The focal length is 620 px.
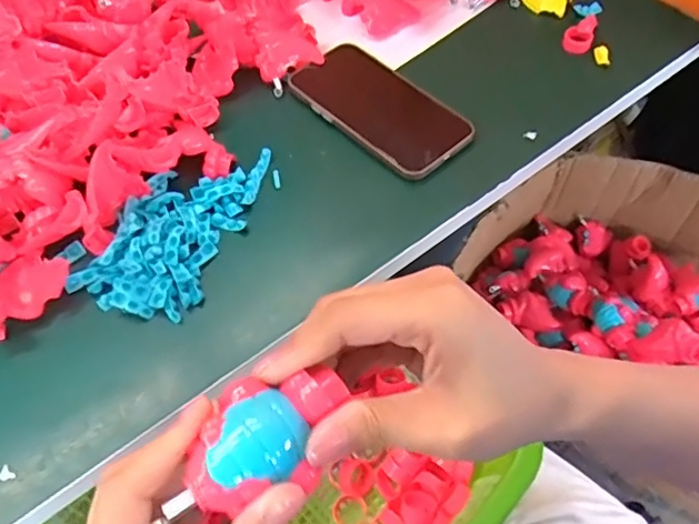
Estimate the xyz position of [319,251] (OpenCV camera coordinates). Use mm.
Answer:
(-23, -8, 475)

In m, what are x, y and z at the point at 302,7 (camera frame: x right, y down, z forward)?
(-0.048, -0.262, 0.633)

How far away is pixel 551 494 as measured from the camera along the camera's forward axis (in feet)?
1.521

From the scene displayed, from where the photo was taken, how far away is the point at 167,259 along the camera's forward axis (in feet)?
1.422

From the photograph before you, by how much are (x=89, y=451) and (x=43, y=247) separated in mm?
165

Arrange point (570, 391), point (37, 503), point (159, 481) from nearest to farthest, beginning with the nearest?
point (159, 481) < point (570, 391) < point (37, 503)

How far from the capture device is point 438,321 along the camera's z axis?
22.9 centimetres

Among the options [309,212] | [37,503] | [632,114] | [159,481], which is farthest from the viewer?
[632,114]

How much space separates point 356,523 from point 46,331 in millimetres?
269

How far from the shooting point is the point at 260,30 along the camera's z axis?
1.828ft

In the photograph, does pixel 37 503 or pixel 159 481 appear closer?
pixel 159 481

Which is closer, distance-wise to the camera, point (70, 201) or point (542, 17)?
point (70, 201)

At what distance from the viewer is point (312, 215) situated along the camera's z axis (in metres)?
0.482

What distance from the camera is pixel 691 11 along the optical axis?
1.908 ft

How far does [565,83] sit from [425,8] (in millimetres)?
156

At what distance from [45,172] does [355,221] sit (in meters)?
0.231

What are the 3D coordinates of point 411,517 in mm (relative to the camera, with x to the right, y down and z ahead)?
(46, 188, 452)

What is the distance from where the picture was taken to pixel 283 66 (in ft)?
1.803

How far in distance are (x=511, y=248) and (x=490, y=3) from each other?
0.365 m

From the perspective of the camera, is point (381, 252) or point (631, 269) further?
point (631, 269)

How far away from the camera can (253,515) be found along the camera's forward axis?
0.211 metres

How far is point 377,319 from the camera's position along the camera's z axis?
0.232m
